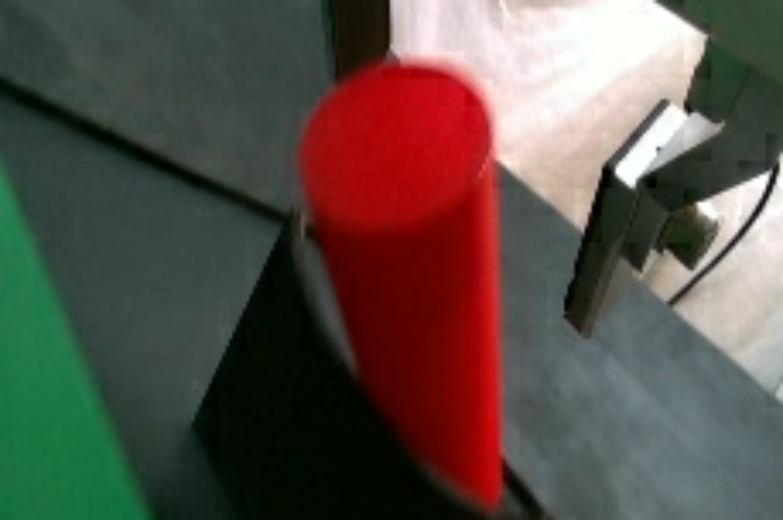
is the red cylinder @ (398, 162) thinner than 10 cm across Yes.
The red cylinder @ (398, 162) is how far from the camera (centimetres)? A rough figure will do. 13 cm.
